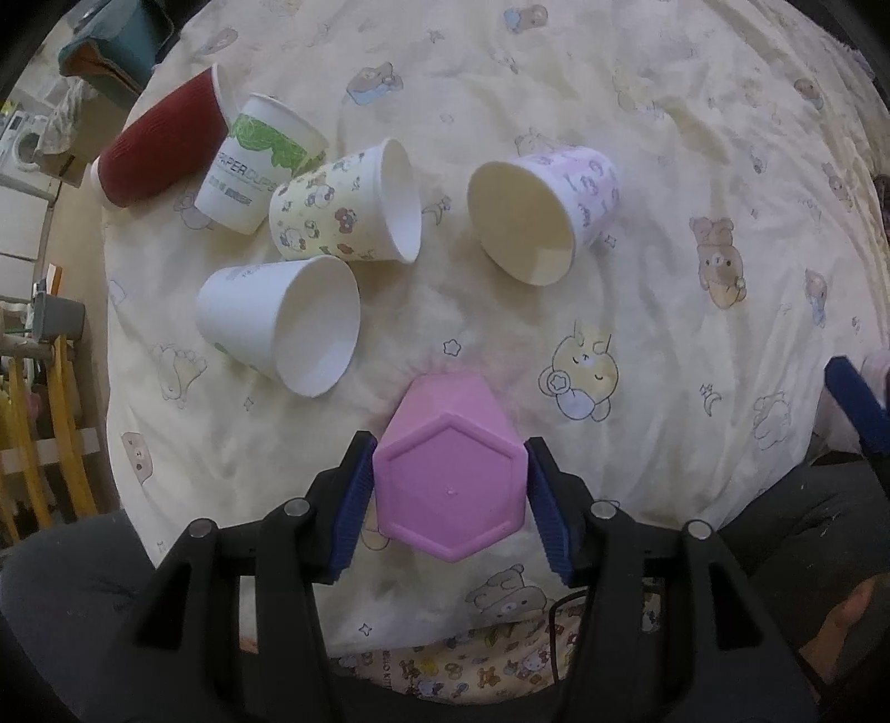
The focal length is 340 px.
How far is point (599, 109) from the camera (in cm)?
19.3
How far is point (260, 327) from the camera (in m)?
0.130
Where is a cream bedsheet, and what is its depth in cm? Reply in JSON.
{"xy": [640, 111], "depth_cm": 19.0}
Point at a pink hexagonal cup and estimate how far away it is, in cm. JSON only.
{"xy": [450, 484], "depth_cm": 9.7}
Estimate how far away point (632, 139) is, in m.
0.191
